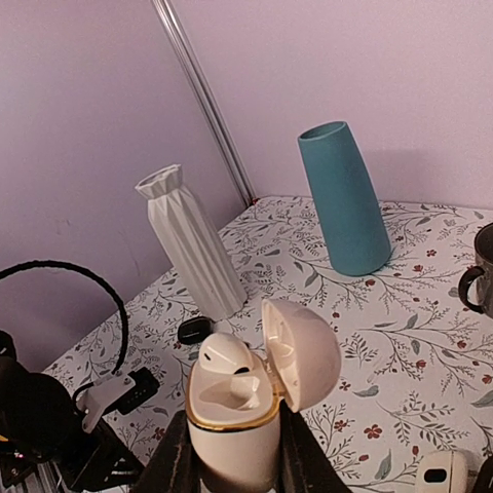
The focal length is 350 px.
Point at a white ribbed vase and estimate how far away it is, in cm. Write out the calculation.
Location: (183, 226)
Opposite edges: (168, 257), (216, 231)
Span in pixels = √((216 - 168)² + (257 - 231)²) = 55 px
True span ≈ 7.8 cm
Distance from the camera = focal length · true span / span in pixels = 350 · 7.8 / 55 = 49.6 cm
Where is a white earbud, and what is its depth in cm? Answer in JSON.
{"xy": [226, 353], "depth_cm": 9.7}
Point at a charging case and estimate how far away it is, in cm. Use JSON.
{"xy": [233, 415], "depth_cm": 6.9}
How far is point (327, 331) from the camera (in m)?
0.077
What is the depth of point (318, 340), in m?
0.074
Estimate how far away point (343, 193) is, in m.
0.433
